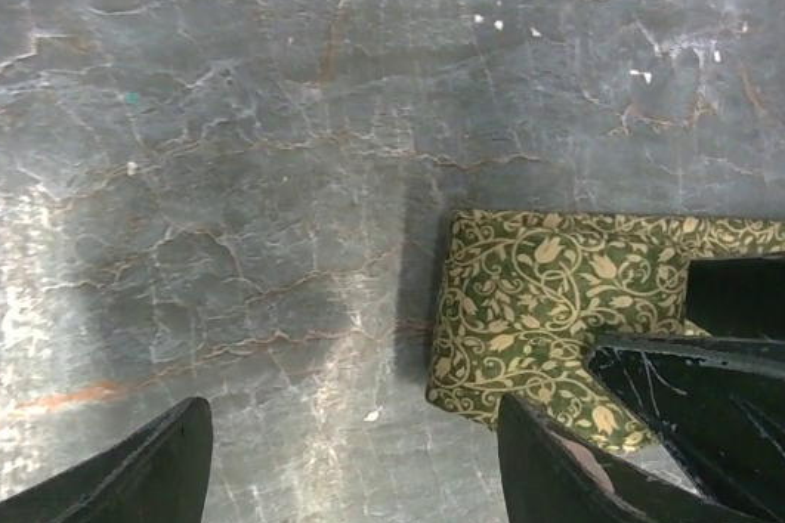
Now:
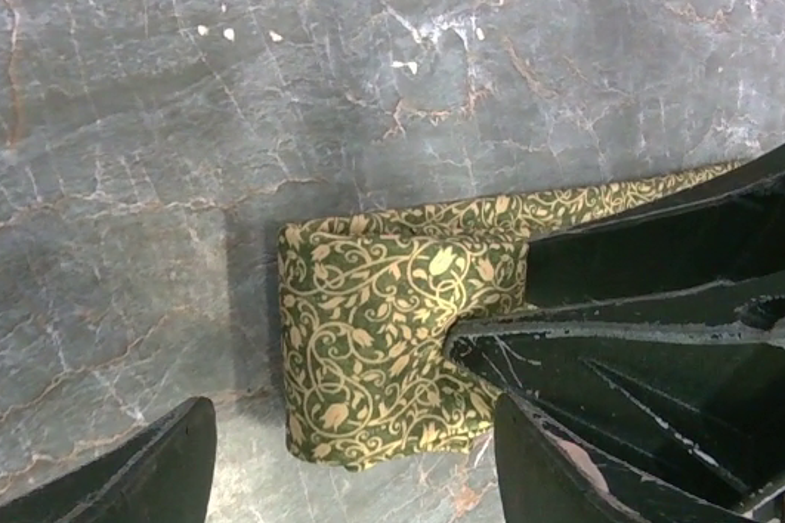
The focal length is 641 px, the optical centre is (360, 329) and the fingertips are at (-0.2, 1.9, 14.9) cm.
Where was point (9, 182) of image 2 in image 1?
[311, 114]
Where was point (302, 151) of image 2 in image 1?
[536, 133]
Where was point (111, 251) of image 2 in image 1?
[369, 183]
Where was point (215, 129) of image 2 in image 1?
[470, 101]
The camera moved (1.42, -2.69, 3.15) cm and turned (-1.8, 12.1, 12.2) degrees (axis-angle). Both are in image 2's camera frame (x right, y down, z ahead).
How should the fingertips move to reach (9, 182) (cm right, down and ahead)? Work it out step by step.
Same point in image 1: (311, 114)
Lens distortion: small
Without the rotation = (311, 114) rotated by (1.8, -12.1, -12.2) degrees = (120, 112)
Parallax in x = 120 - 9 = 111 px
Pixels from centre = 120 - 360 = -240 px
Depth = (focal length * move right - pixels from centre * move ahead) / parallax = (641 * 1.42 - (-240) * 3.15) / 111 = (910.22 - (-756)) / 111 = 1666.22 / 111 = 15.0 cm
Right of the camera = (x - centre x) * depth / focal length = (9 - 360) * 15.0 / 641 = -8.2 cm
Down from the camera = (y - centre y) * depth / focal length = (182 - 329) * 15.0 / 641 = -3.4 cm
From the fingertips = (right, down, depth) - fingertips = (-8.2, -3.4, 15.0) - (-0.2, 1.9, 14.9) = (-8.0, -5.3, 0.1) cm
Is that point where the fingertips would close? no
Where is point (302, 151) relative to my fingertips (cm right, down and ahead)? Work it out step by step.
Same point in image 1: (536, 133)
Lens distortion: small
Without the rotation = (536, 133) rotated by (1.8, -12.1, -12.2) degrees = (352, 98)
Parallax in y = 98 - 151 = -53 px
Pixels from centre = 98 - 329 = -231 px
Depth = (focal length * move down - pixels from centre * move ahead) / parallax = (641 * (-2.69) - (-231) * 3.15) / (-53) = (-1724.29 - (-727.65)) / (-53) = -996.64 / (-53) = 18.8 cm
Right of the camera = (x - centre x) * depth / focal length = (302 - 360) * 18.8 / 641 = -1.7 cm
Down from the camera = (y - centre y) * depth / focal length = (151 - 329) * 18.8 / 641 = -5.2 cm
From the fingertips = (right, down, depth) - fingertips = (-1.7, -5.2, 18.8) - (-0.2, 1.9, 14.9) = (-1.5, -7.1, 3.9) cm
Is that point where the fingertips would close? no
